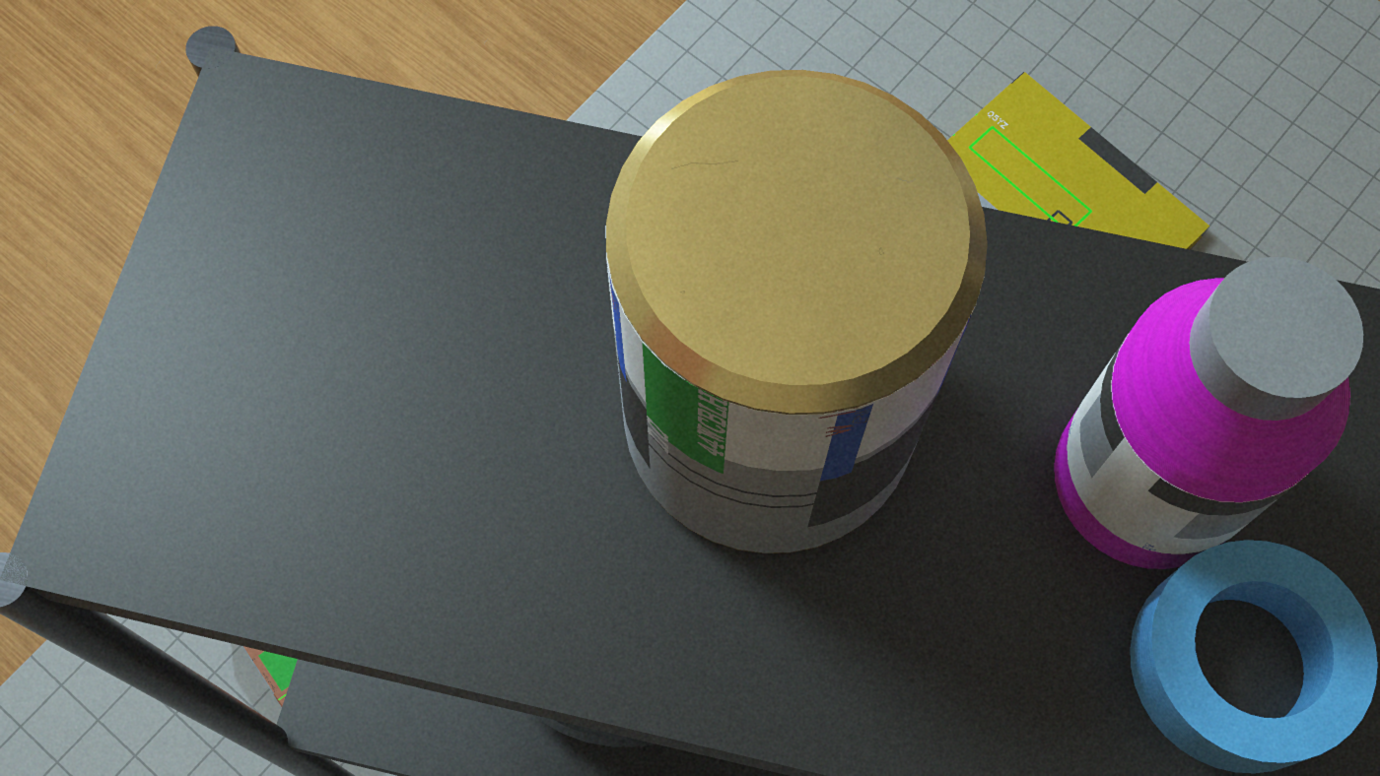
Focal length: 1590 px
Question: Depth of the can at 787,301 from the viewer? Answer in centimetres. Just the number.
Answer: 29.9

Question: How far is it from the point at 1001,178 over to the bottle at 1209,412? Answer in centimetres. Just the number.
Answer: 74.9

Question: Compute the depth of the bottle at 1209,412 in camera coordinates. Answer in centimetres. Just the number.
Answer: 32.2

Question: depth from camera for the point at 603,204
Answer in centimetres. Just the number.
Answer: 42.9

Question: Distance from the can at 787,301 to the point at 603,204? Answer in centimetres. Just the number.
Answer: 14.1

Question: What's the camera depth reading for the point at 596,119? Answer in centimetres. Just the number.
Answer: 108.4

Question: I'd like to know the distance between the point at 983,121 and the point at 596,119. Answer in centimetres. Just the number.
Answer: 26.1

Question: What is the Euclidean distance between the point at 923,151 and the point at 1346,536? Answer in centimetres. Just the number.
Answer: 16.9

